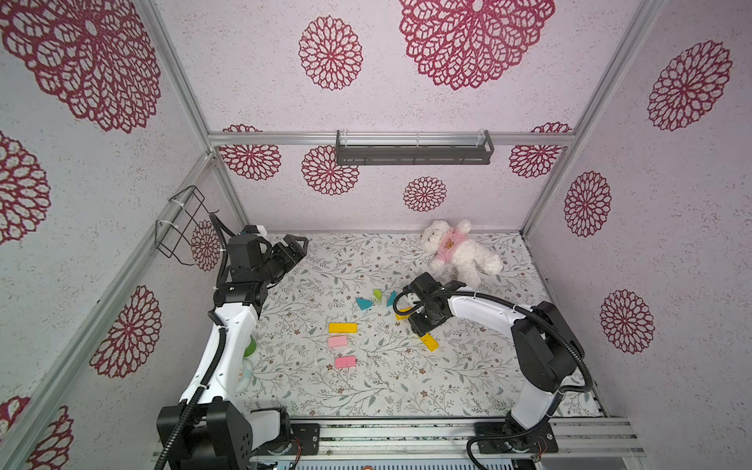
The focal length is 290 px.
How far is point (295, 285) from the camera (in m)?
1.070
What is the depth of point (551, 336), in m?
0.540
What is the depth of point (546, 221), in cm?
115.7
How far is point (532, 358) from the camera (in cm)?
49.2
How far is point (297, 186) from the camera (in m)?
1.099
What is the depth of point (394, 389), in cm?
83.8
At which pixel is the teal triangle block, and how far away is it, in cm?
(364, 304), 102.2 cm
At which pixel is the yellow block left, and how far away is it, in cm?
(335, 328), 95.5 cm
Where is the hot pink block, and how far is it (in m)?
(350, 362), 0.880 m
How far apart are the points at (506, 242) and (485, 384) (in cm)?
60.9
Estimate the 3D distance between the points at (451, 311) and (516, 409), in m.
0.257
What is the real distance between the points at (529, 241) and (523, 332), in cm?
91.7
